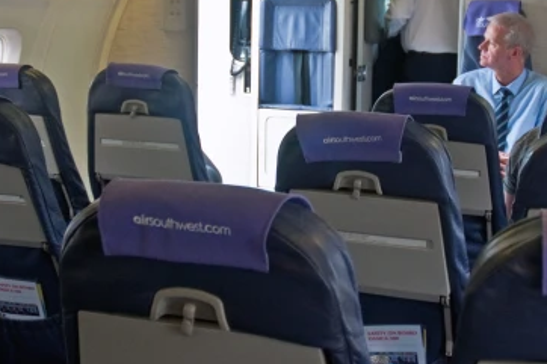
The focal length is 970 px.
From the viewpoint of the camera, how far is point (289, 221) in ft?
5.89

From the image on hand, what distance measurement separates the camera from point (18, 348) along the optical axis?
424 cm

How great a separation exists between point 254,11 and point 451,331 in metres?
7.06

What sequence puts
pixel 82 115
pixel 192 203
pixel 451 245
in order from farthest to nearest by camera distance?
pixel 82 115
pixel 451 245
pixel 192 203

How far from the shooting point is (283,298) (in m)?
1.81

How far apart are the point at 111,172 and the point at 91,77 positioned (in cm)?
312

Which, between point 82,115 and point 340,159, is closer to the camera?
point 340,159

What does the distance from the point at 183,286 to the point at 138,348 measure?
0.62 feet

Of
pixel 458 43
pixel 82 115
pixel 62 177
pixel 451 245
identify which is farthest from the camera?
pixel 458 43

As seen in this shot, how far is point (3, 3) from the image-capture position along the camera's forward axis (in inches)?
281

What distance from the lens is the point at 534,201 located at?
3184mm

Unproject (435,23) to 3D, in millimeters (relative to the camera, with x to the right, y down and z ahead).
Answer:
(1854, -1809, 10978)

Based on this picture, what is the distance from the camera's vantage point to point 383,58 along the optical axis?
11411 mm

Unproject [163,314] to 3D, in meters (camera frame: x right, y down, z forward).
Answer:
(-0.22, 0.26, 1.95)

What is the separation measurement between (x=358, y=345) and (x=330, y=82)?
331 inches

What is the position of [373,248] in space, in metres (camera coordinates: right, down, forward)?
(0.35, 0.23, 3.37)

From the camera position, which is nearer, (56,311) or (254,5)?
(56,311)

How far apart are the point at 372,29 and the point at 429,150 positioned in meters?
7.67

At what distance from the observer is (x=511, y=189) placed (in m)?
4.43

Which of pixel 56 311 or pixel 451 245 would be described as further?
pixel 56 311

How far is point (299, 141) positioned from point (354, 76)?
7092mm

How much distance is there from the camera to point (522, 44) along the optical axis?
274 inches

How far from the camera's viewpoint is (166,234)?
1.82 m
